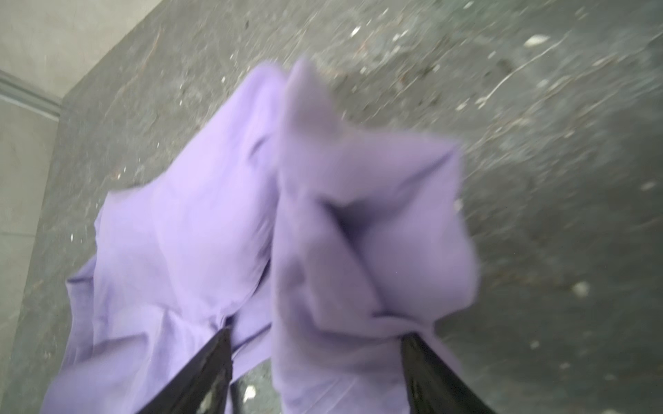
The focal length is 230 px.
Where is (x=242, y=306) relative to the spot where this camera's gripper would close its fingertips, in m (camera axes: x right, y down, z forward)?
(-0.055, 0.019, 0.079)

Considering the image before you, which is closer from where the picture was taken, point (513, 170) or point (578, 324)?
point (578, 324)

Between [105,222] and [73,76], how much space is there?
45.3 cm

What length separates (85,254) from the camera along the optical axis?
320 millimetres

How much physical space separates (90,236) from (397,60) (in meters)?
0.430

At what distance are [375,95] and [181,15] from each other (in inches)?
13.51

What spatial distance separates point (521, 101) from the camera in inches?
5.25

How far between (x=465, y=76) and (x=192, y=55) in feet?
1.040

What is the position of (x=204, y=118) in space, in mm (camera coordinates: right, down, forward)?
(-128, -93, 261)

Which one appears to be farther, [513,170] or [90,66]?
[90,66]

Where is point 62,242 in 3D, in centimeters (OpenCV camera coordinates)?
(-39.9, 5.2, 36.2)

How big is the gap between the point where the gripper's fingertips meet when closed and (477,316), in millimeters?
90

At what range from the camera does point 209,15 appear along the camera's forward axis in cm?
30.1

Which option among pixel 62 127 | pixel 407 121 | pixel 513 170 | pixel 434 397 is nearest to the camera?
pixel 434 397

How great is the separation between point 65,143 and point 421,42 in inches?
24.49

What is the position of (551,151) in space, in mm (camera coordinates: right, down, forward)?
(124, -27, 123)

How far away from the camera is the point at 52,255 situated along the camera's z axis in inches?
14.49

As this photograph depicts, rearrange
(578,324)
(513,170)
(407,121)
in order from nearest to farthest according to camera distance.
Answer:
1. (578,324)
2. (513,170)
3. (407,121)

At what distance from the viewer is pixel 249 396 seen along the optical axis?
0.169 m

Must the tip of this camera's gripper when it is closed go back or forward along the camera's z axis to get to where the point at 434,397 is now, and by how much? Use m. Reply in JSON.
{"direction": "back", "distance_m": 0.022}

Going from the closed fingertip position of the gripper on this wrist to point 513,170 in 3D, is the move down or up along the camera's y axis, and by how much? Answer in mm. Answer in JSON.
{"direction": "up", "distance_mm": 69}

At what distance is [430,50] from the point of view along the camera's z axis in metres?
0.163

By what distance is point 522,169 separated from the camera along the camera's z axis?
4.99 inches

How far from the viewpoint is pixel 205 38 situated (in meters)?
0.295

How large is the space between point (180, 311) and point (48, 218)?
0.420m

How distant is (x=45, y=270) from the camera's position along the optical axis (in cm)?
36.8

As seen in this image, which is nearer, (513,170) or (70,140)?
(513,170)
